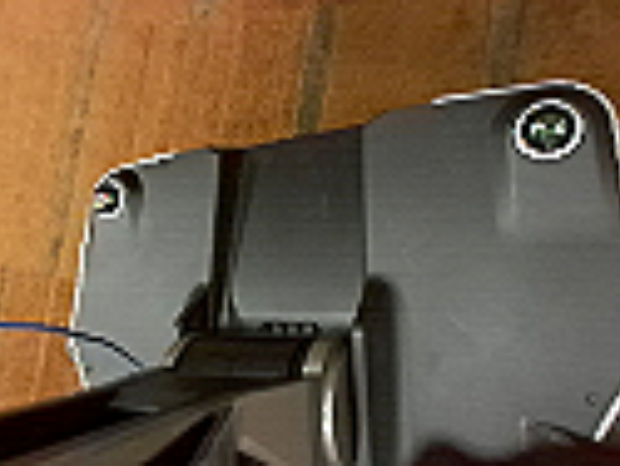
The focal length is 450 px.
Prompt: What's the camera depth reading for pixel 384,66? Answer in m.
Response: The camera sees pixel 384,66 at a depth of 0.755 meters.

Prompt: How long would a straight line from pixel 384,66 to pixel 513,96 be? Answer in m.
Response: distance from pixel 384,66 to pixel 513,96 is roughly 0.375 meters

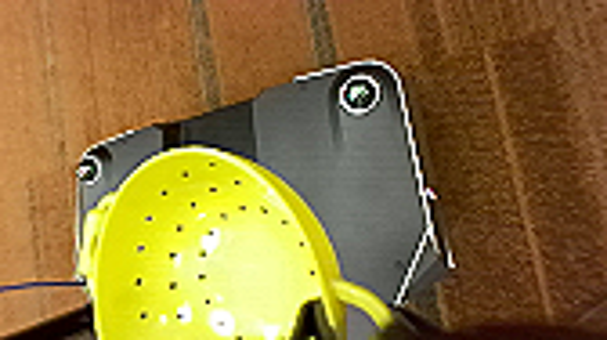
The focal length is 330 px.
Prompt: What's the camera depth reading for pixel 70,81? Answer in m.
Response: The camera sees pixel 70,81 at a depth of 1.081 meters.

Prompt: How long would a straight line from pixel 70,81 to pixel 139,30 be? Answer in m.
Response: distance from pixel 70,81 to pixel 139,30 is roughly 0.331 meters

